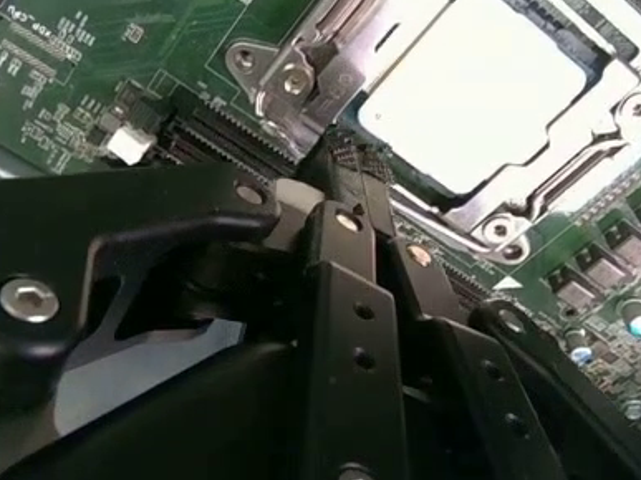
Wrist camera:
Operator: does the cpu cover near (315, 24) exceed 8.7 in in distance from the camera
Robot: no
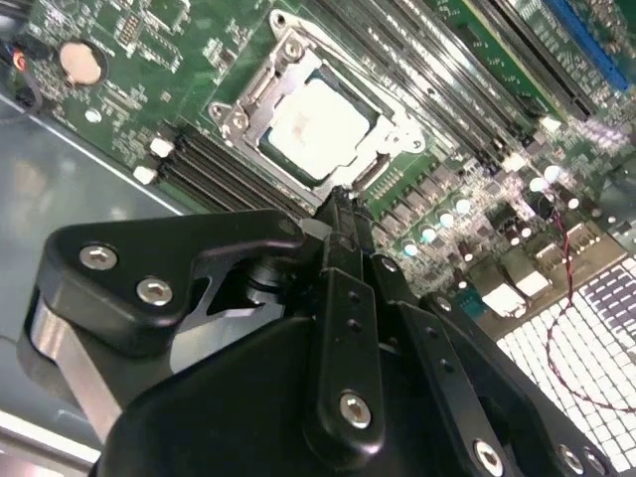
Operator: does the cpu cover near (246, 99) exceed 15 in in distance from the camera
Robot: no
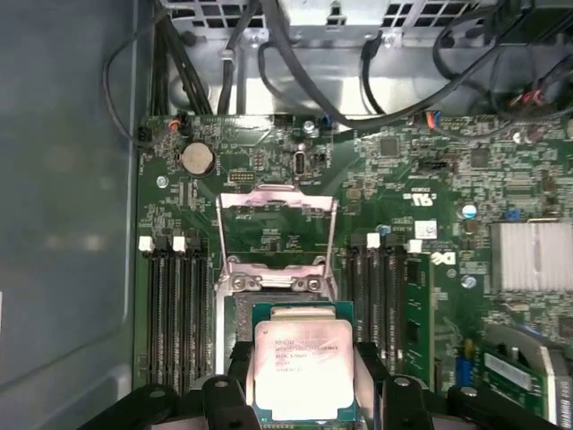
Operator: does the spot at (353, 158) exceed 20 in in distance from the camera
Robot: no
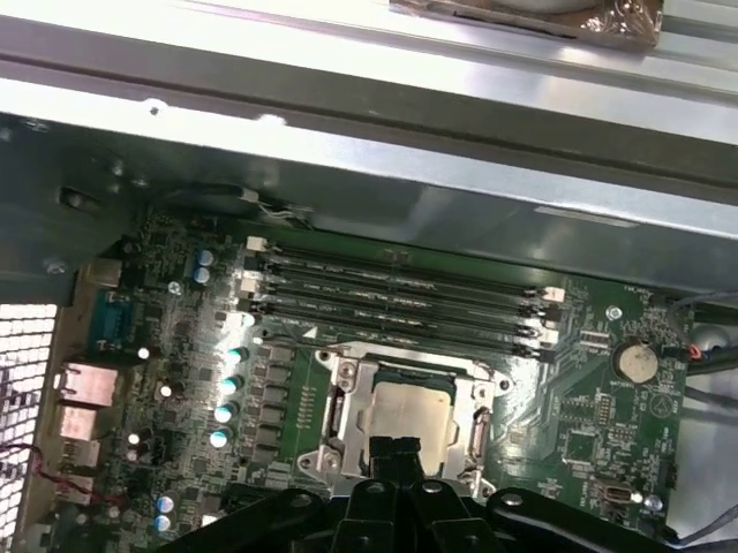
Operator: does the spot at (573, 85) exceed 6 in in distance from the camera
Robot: yes
